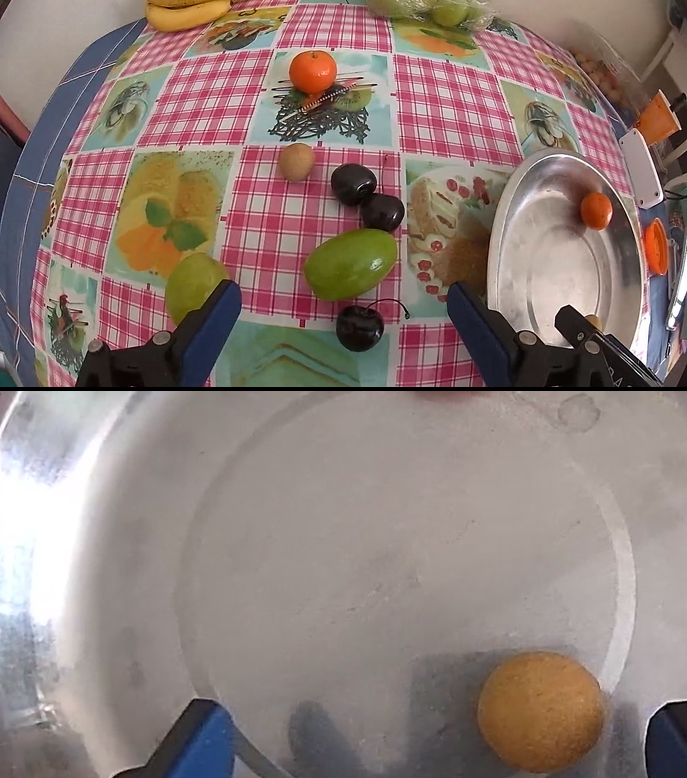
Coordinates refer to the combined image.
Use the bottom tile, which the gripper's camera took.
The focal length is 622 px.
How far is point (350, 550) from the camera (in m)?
0.152
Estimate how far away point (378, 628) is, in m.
0.146
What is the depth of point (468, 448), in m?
0.155
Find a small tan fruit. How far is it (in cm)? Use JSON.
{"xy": [540, 712], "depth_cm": 11.7}
